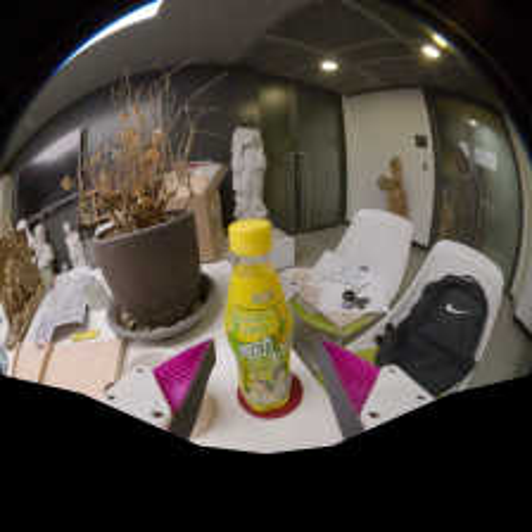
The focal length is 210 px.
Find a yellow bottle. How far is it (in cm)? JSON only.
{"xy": [260, 324], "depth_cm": 15.5}
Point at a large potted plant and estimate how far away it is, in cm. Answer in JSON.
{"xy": [148, 260], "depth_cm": 29.3}
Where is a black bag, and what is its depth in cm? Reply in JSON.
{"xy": [412, 345], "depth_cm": 49.2}
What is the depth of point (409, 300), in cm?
65.7
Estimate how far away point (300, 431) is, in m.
0.19
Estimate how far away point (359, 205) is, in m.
3.46
